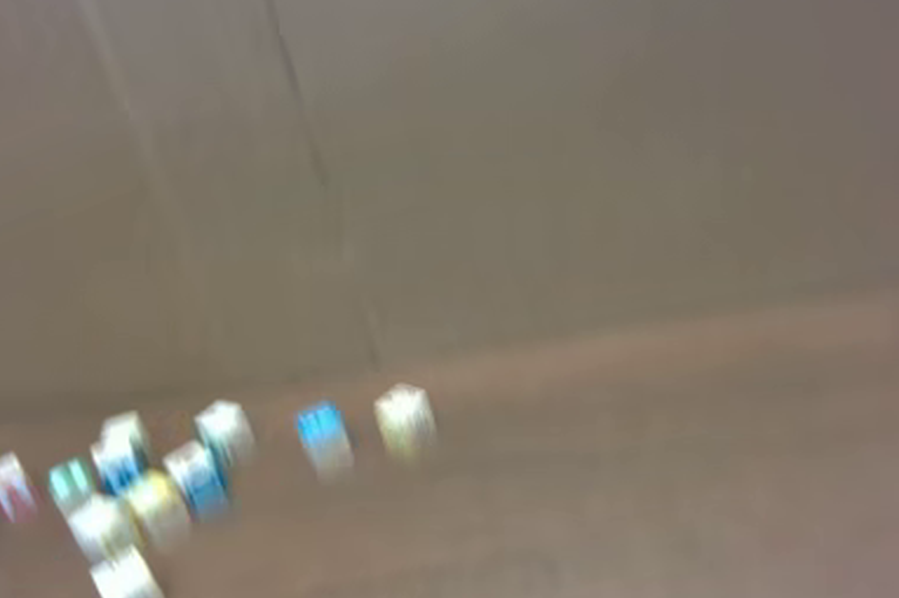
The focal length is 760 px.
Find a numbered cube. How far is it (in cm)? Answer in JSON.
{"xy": [191, 465], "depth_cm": 55.3}
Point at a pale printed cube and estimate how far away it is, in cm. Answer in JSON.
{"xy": [125, 580], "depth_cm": 45.8}
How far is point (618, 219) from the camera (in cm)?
59.7
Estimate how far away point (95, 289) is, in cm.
69.7
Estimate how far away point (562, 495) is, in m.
0.478
